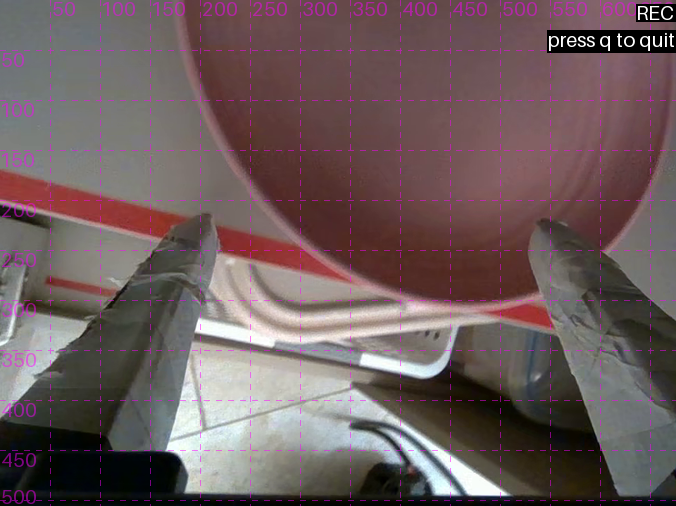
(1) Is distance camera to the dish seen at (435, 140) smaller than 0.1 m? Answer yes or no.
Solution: no
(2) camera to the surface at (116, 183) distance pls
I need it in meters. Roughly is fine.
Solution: 0.14 m
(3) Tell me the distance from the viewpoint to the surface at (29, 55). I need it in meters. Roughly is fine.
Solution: 0.14 m
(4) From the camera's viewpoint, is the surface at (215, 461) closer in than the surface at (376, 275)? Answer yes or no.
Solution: no
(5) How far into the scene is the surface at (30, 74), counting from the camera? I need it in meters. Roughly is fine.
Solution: 0.14 m
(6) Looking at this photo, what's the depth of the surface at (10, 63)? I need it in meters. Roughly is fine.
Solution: 0.14 m
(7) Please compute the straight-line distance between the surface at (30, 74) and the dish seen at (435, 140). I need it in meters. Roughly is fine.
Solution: 0.14 m
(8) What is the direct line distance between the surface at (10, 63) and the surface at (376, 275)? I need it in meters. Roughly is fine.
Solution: 0.13 m
